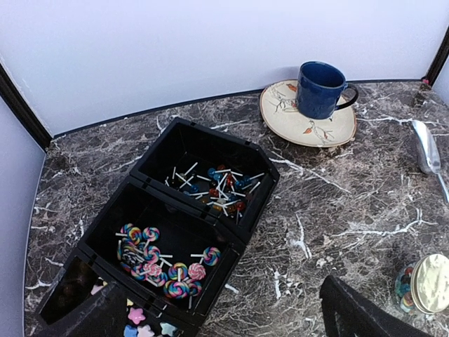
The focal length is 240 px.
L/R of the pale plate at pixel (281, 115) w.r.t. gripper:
right
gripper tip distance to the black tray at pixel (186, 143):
32.4 centimetres
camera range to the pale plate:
45.5 centimetres
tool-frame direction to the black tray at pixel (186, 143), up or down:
down
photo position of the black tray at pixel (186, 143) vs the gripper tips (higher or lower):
higher
